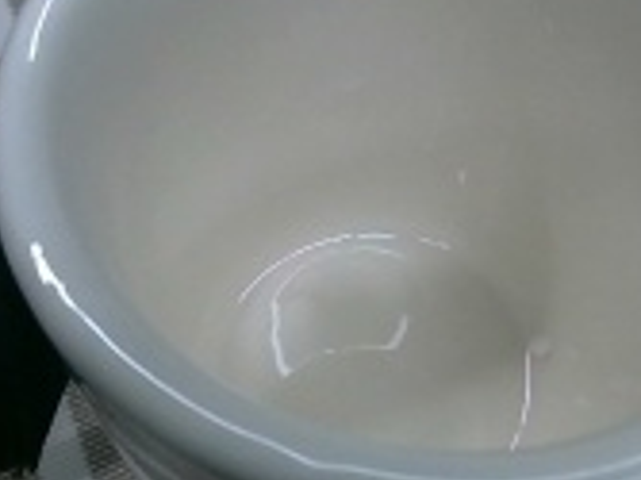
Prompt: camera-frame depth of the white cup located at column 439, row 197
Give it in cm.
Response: Approximately 13.2 cm

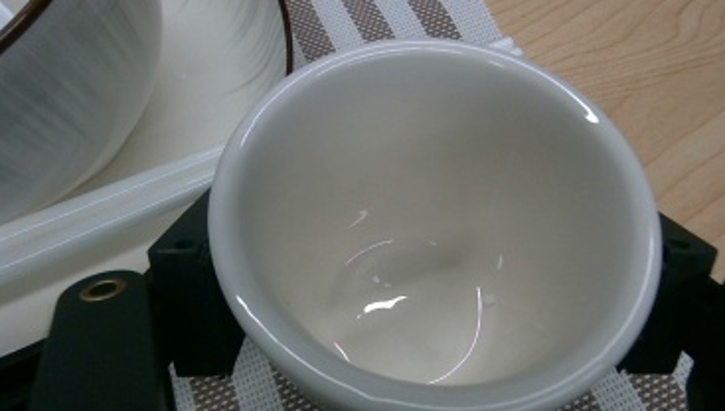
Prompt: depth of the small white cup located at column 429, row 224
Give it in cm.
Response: Approximately 12.4 cm

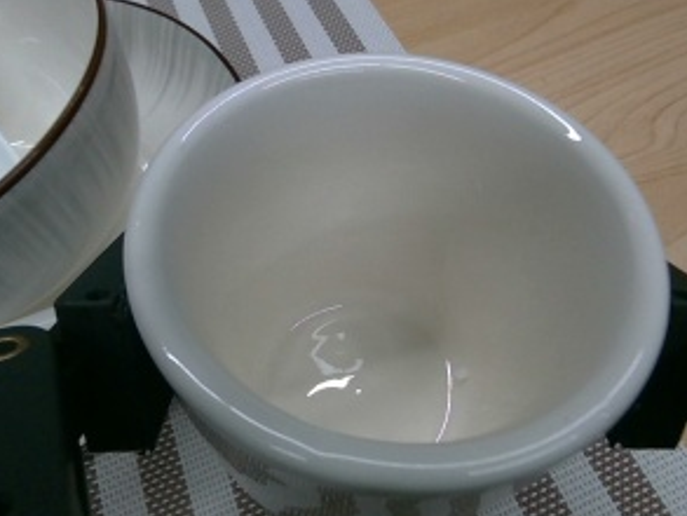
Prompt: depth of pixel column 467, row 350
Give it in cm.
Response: Approximately 12.2 cm

